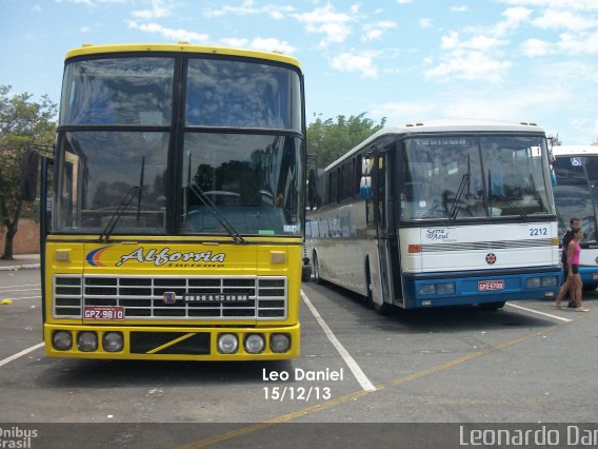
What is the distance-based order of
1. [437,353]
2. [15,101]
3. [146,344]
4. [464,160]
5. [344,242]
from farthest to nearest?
1. [15,101]
2. [344,242]
3. [464,160]
4. [437,353]
5. [146,344]

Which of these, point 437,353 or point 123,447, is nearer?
point 123,447

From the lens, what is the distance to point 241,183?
7276mm

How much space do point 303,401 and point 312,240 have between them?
14998 mm

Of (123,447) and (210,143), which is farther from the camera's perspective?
(210,143)

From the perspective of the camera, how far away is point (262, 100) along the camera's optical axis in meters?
7.49

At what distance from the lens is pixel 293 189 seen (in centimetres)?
744

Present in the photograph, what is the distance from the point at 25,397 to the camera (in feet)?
22.2

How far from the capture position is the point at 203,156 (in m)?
7.28

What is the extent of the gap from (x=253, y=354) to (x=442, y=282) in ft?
14.9

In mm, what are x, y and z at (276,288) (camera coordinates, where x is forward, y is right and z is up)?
(7058, -240, -676)

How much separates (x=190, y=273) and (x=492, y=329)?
6.17 metres

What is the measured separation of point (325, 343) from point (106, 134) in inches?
183

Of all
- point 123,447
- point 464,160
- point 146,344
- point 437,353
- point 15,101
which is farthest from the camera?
point 15,101

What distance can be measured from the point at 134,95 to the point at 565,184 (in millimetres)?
11430

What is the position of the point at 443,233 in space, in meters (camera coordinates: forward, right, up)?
(10.67, 2.32, -0.14)

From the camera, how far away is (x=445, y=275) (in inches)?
418

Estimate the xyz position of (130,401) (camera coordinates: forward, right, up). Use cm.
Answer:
(663, -168, -176)

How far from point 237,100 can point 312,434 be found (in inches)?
147

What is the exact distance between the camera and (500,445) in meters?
5.28

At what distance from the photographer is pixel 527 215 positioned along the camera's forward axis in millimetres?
10944

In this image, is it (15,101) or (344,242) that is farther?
(15,101)

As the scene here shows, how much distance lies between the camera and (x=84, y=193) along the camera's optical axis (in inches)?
284
